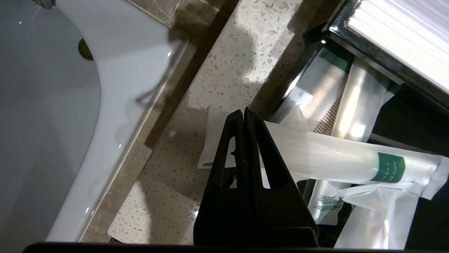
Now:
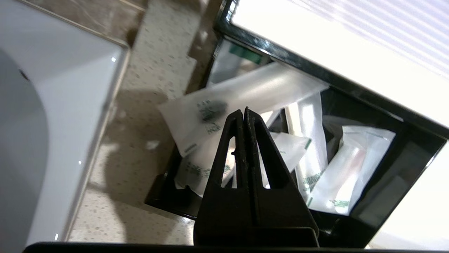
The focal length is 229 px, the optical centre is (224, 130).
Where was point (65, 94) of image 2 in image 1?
[121, 75]
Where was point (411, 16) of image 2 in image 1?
out of view
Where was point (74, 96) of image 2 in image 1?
[129, 79]
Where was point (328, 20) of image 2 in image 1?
out of view
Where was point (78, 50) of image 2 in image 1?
[141, 35]
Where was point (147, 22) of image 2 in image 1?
[236, 14]
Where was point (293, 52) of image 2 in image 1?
[408, 66]
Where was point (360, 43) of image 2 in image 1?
out of view
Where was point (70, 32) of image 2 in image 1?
[137, 17]
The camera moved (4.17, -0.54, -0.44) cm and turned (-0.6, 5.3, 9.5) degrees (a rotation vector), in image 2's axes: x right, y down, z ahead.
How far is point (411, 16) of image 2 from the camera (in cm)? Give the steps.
Match in image 1: out of view, so can't triangulate
Depth ≈ 14.5 cm
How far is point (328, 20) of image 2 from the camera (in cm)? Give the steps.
Match in image 1: out of view, so can't triangulate
Depth ≈ 13.8 cm
